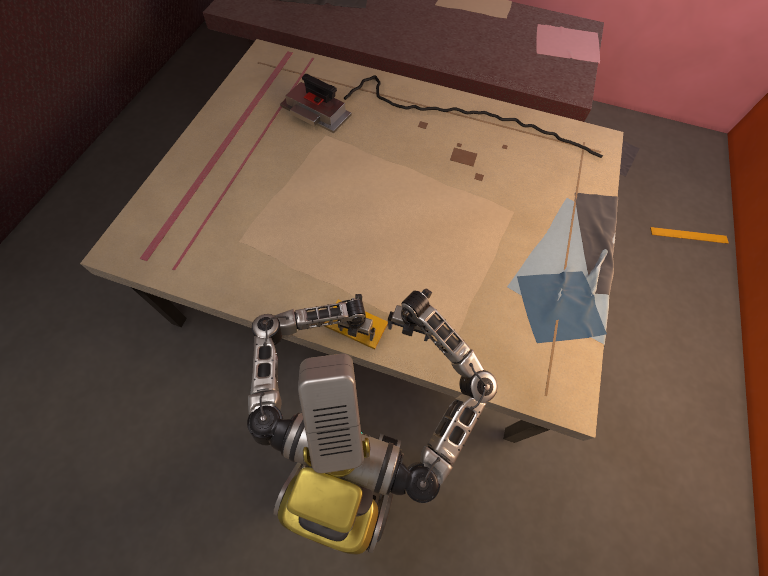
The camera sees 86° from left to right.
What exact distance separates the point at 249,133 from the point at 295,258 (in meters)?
0.78

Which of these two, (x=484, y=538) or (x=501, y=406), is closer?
(x=501, y=406)

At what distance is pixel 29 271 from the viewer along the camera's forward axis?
2439 millimetres

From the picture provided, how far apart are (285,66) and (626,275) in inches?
93.67

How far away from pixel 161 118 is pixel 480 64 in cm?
229.2

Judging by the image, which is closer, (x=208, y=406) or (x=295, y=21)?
(x=208, y=406)

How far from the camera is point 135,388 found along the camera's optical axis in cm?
215.7

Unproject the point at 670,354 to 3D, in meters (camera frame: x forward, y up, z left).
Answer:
(2.355, -0.379, -1.633)

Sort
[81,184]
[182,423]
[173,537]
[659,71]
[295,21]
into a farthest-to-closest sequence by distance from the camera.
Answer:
[659,71]
[81,184]
[295,21]
[182,423]
[173,537]

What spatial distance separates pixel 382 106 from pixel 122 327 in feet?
6.14

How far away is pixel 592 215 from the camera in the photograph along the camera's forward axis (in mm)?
1897

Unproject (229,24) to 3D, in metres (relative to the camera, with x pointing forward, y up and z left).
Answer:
(2.517, 1.605, 0.941)

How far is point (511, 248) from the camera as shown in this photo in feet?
5.92

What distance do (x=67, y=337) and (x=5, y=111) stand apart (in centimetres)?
132.5

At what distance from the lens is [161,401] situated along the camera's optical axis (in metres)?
2.13

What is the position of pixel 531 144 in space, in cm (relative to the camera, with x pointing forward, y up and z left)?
(209.3, 72.7, -74.7)

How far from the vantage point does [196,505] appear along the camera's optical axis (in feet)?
6.32

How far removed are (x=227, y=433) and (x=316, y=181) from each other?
1323 millimetres

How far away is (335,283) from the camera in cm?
169.2

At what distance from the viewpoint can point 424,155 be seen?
2032 mm

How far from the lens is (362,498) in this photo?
1.16 meters

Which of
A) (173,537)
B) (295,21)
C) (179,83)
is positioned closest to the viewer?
(173,537)

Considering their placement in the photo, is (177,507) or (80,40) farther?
(80,40)
